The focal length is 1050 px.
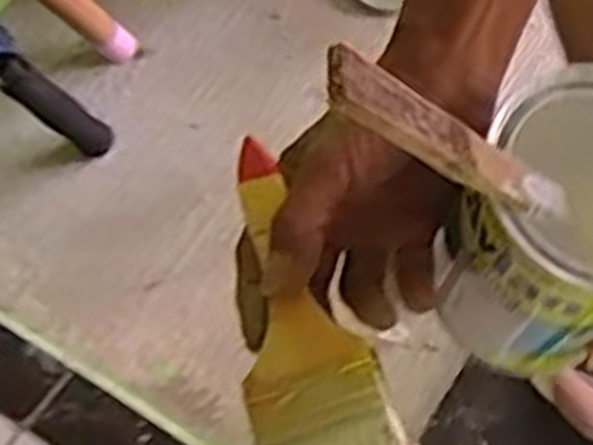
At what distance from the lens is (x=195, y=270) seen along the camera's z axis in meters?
1.01

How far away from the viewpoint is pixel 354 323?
18.23 inches

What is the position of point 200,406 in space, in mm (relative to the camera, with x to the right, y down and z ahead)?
(-82, 163, 957)

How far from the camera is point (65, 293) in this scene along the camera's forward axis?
1.01 meters

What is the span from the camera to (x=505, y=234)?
0.42m

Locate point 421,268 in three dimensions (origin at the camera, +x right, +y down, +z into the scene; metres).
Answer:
(0.058, 0.022, 0.484)

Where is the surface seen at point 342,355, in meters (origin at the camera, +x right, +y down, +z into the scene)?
(0.020, 0.055, 0.435)

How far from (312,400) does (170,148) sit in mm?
667

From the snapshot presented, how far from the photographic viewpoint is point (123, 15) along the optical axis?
113.2 cm

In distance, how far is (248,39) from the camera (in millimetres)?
1109

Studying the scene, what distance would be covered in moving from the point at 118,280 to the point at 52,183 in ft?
0.42

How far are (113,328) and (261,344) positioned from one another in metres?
0.57

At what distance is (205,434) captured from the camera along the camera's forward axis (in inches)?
37.09

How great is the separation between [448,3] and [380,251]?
0.393ft

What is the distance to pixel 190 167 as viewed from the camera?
105.8 centimetres

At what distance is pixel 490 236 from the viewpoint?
1.398ft

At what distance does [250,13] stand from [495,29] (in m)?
0.70
